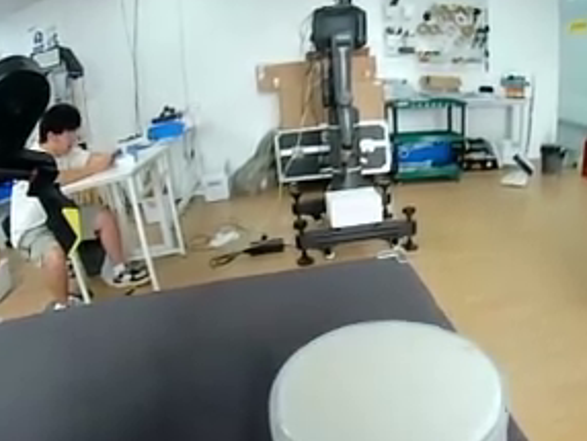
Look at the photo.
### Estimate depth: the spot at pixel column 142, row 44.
Approximately 384.0 centimetres.

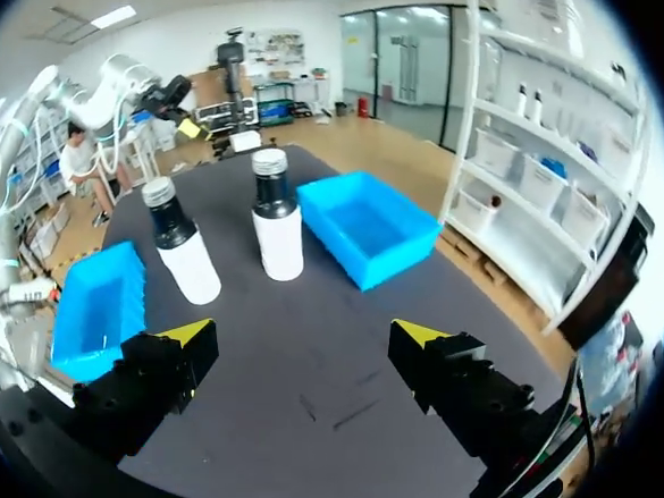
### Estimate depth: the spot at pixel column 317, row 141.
Approximately 295.8 centimetres.

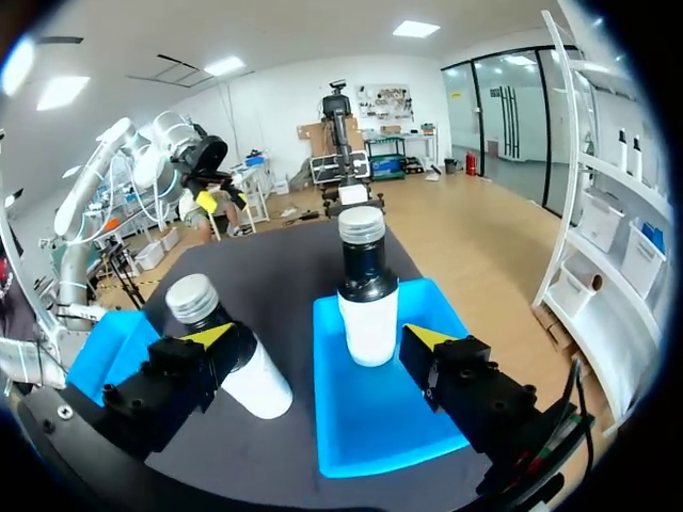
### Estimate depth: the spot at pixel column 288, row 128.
Approximately 368.0 centimetres.

